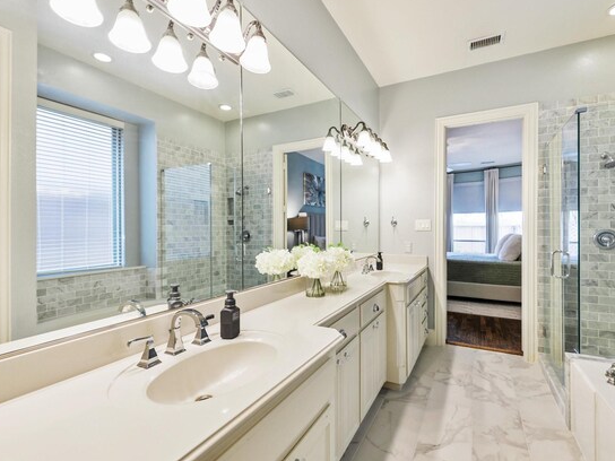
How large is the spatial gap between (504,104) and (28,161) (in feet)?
10.7

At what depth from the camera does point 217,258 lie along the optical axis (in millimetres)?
1358

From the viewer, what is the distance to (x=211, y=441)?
56cm

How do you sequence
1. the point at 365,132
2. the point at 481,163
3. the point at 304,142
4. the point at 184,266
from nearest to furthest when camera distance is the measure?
1. the point at 184,266
2. the point at 304,142
3. the point at 365,132
4. the point at 481,163

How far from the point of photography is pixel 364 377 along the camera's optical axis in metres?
1.64

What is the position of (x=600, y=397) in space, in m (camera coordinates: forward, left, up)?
(1.22, -1.30, -0.74)

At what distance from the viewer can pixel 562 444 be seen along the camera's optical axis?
1.53 meters

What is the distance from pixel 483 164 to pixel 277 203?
20.8 ft

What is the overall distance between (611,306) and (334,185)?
232cm

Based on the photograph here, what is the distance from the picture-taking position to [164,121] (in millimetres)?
1165

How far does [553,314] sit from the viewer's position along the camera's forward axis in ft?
7.46

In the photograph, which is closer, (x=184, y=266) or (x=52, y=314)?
(x=52, y=314)

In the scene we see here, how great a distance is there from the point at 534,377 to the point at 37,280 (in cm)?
305

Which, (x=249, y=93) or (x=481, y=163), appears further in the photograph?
(x=481, y=163)

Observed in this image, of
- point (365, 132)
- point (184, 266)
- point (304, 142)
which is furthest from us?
point (365, 132)

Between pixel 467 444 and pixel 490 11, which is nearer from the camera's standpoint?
pixel 467 444

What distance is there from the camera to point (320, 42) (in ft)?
6.77

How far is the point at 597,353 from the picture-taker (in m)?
2.06

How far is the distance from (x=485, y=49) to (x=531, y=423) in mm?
2877

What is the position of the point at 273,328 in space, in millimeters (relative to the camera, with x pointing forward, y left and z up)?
(1173, 129, -384)

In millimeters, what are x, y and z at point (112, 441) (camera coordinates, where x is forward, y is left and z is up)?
(569, 354, -386)

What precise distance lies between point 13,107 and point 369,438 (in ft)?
6.68

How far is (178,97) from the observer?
1207 millimetres
